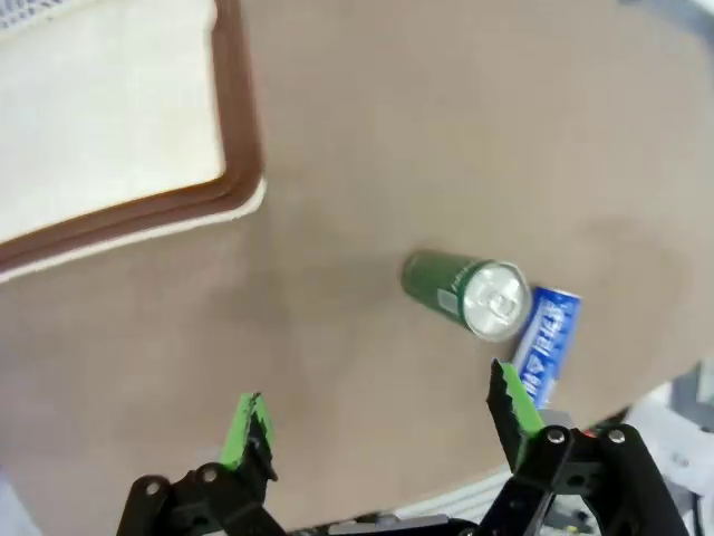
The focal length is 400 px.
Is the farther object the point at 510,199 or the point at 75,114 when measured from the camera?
the point at 510,199

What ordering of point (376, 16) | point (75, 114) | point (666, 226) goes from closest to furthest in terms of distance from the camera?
point (75, 114) < point (376, 16) < point (666, 226)

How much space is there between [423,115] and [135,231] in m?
0.301

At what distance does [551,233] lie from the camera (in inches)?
16.23

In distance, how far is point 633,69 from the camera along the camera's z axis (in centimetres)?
42.3

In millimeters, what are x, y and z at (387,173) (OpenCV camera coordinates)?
(26, -92, 363)

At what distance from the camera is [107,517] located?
1.113 feet

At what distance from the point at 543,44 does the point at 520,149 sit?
0.474 ft

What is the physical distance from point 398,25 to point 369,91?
3.23 inches

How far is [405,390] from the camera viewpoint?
1.294 feet

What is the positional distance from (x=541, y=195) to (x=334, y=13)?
0.936 feet

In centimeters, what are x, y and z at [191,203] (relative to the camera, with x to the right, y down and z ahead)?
(-6.3, -2.6, 14.0)

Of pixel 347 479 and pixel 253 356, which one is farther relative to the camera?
pixel 347 479

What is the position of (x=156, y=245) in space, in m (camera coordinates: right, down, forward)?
(-0.178, -0.026, 0.324)

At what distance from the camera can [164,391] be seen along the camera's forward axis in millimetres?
341

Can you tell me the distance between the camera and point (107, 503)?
0.338 meters

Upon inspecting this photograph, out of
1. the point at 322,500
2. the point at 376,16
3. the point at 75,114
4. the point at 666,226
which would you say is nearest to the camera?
the point at 75,114

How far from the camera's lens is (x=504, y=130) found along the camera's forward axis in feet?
1.265

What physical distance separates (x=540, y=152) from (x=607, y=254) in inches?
6.24

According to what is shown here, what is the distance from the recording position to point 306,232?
1.158 feet

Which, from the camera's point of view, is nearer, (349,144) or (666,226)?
(349,144)

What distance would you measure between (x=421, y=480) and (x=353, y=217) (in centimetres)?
30.0

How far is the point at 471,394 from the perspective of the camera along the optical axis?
0.413 meters
